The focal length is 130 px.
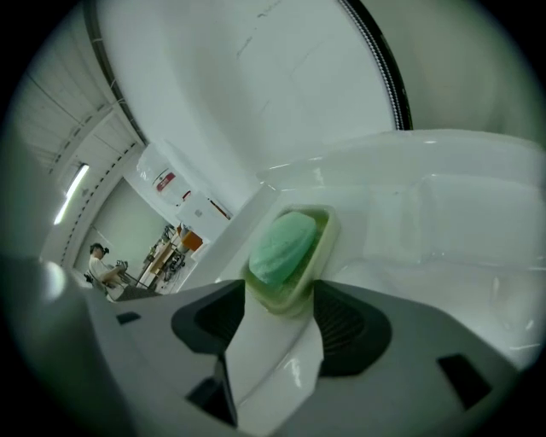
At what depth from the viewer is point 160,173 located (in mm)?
824

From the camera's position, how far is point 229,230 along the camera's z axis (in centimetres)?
22.6

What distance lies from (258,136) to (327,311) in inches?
11.54

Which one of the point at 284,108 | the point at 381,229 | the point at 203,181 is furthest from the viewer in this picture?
the point at 203,181

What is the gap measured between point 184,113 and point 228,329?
58.1 centimetres

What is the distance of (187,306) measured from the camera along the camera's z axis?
4.7 cm

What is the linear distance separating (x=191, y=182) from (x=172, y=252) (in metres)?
2.984

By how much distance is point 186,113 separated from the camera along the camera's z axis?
0.313 m

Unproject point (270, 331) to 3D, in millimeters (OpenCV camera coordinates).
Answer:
(-6, 104, 95)

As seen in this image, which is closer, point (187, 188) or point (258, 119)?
point (258, 119)

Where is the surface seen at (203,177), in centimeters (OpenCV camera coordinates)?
(-55.8, -30.7, 87.6)

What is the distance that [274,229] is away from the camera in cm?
14.3

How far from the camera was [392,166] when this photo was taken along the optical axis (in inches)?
4.18

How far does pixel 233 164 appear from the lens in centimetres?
40.6

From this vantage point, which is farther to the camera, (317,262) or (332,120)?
(332,120)

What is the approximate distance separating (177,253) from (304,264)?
377.8 cm

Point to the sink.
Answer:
[444, 214]

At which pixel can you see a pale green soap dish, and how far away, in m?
[319,255], 0.117 m

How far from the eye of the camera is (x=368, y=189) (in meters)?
0.132
